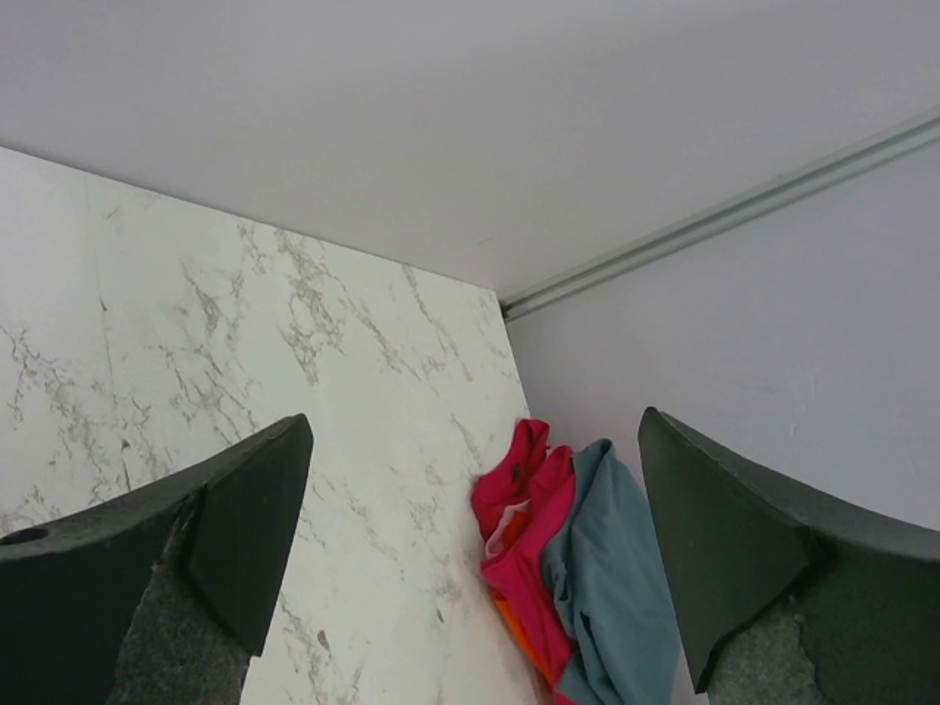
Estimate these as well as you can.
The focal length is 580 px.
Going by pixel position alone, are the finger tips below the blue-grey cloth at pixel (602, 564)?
no
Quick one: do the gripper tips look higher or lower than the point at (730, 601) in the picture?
higher
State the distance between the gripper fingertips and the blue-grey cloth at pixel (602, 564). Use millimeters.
448mm
